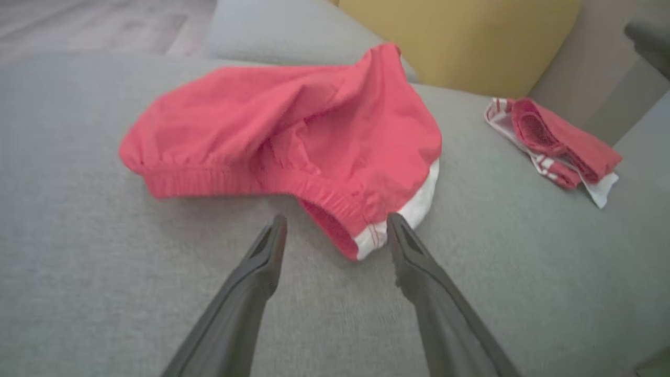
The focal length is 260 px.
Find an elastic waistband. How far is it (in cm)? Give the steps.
Position in the image: (230, 181)
Opposite edges: (162, 171), (362, 210)
Size in pixels = sqrt((362 - 162)^2 + (210 - 171)^2) = 204 px
True size ≈ 11.4 cm
Distance from the camera = focal length * true size / size in pixels = 260 * 11.4 / 204 = 14.5 cm
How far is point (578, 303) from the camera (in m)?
0.21
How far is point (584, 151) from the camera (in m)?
0.31
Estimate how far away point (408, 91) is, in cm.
27.9
